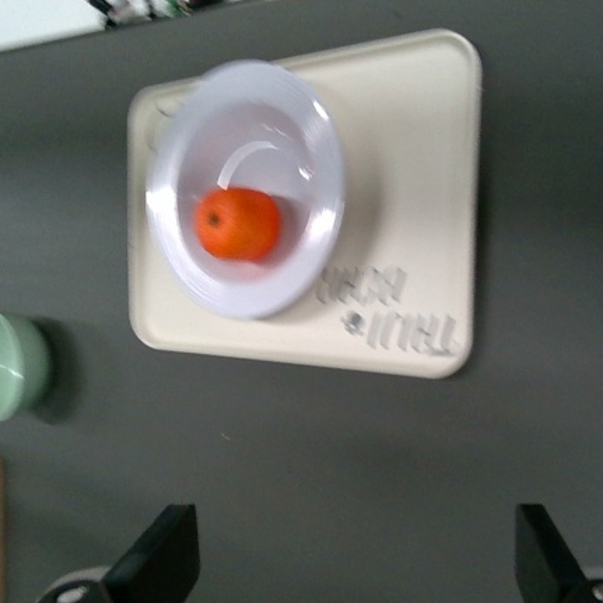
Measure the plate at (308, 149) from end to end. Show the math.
True size: about 22.7 cm
Edge pixels: (208, 309), (285, 70)
Size in the image = sqrt((285 - 208)^2 + (309 - 70)^2) = 251 px
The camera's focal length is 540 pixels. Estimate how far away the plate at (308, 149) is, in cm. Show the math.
Depth = focal length * true size / size in the image = 540 * 22.7 / 251 = 48.8 cm
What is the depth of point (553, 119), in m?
0.39
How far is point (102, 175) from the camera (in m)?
0.61
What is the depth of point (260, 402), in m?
0.53
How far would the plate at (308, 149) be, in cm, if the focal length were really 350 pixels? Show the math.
Depth = focal length * true size / size in the image = 350 * 22.7 / 251 = 31.7 cm
